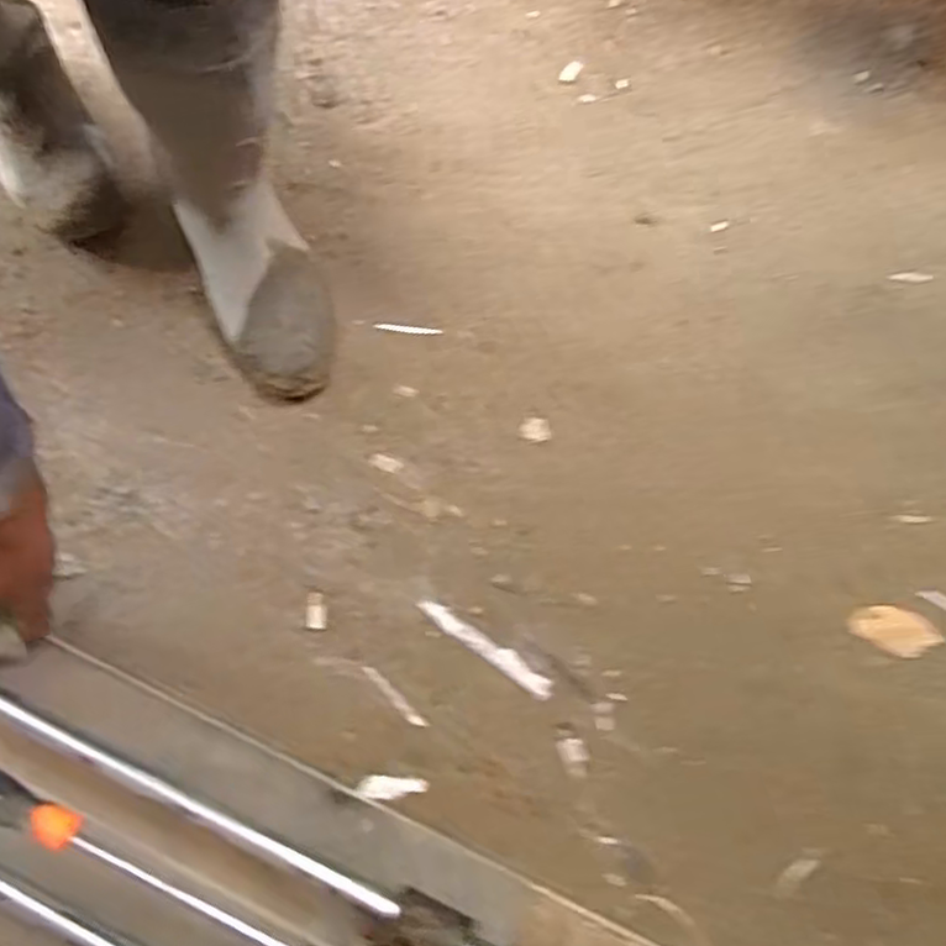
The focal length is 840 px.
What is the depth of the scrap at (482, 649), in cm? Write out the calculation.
Edges: (421, 600), (553, 695)
Real span ≈ 13.6 cm
Apparent span = √((553 − 421)² + (695 − 600)²) = 163 px
Depth = focal length × real span ÷ apparent span = 840 × 13.6 ÷ 163 = 70.1 cm
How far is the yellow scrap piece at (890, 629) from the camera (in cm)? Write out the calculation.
Edges: (855, 610), (934, 649)
Real span ≈ 7.4 cm
Apparent span = √((934 − 855)² + (649 − 610)²) = 88 px
Depth = focal length × real span ÷ apparent span = 840 × 7.4 ÷ 88 = 70.6 cm
